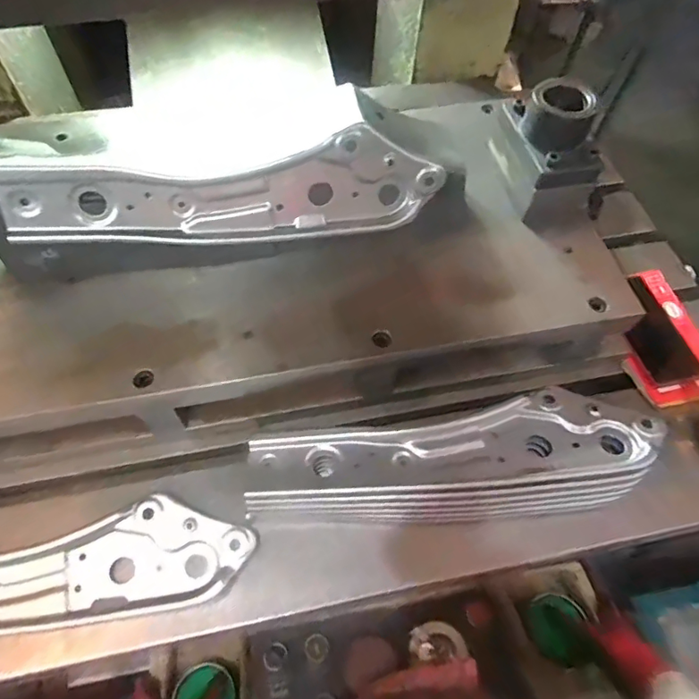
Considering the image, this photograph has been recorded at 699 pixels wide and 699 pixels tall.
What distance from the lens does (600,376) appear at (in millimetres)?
672

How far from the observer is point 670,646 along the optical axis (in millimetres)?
1223

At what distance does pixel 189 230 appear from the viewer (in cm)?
51.5

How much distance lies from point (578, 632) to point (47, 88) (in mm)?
1183

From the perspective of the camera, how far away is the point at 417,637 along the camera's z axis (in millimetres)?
611

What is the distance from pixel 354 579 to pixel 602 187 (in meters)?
0.694

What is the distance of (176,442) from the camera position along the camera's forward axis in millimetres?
589

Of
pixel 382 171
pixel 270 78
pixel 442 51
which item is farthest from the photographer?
pixel 270 78

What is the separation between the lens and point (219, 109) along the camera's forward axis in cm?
103.3

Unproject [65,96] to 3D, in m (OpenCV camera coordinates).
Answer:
(-0.575, -0.513, 0.987)

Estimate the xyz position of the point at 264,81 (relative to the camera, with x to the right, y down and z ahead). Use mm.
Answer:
(-190, -595, 1098)

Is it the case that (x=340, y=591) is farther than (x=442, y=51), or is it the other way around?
(x=442, y=51)

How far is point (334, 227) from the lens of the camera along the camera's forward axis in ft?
1.819

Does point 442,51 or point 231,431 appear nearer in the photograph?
point 231,431

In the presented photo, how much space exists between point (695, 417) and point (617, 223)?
0.320m

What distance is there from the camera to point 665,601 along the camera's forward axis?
1.290 meters

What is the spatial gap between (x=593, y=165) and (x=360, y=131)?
0.267 metres

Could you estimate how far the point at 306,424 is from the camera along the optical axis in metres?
0.610

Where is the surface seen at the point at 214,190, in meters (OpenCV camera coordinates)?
(-0.137, -0.160, 0.499)

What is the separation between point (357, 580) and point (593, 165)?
520 millimetres

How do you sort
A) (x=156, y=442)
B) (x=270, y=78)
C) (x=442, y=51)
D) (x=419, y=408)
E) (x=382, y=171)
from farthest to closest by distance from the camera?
(x=270, y=78) → (x=442, y=51) → (x=419, y=408) → (x=156, y=442) → (x=382, y=171)

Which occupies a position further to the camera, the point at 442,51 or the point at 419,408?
the point at 442,51

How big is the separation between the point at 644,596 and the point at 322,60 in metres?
1.513
